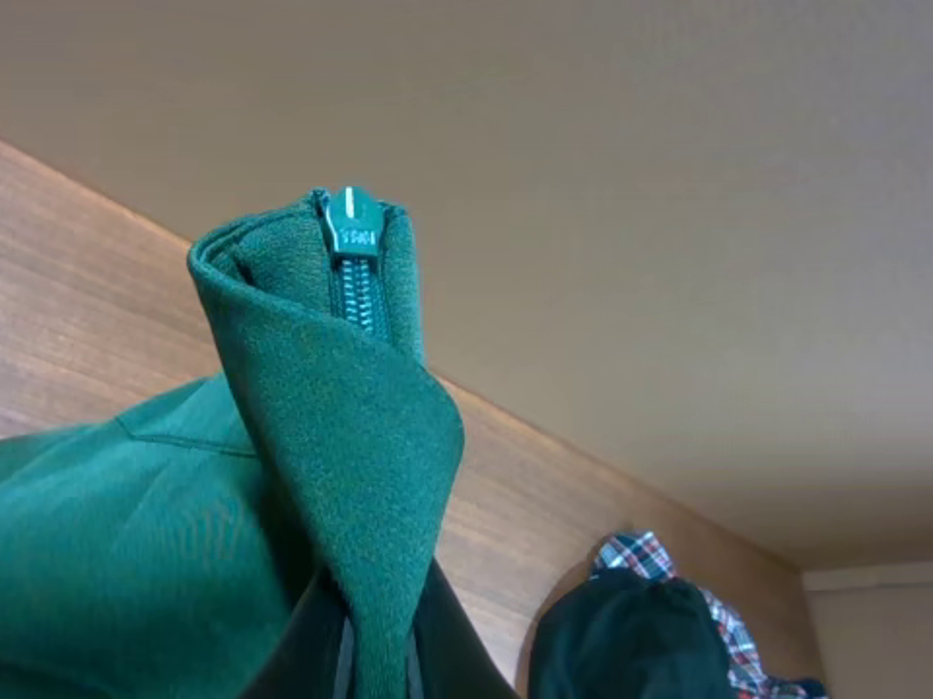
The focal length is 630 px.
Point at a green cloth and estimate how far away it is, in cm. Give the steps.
Pixel: (628, 643)
Edges: (537, 633), (718, 633)
Size in pixels = 718 - 537 = 181 px
Real size ~ 19.4 cm
Depth = focal length * real size / size in pixels = 630 * 19.4 / 181 = 67.5 cm
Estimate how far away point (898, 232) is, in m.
0.481
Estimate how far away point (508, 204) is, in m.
0.524
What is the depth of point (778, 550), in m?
0.955
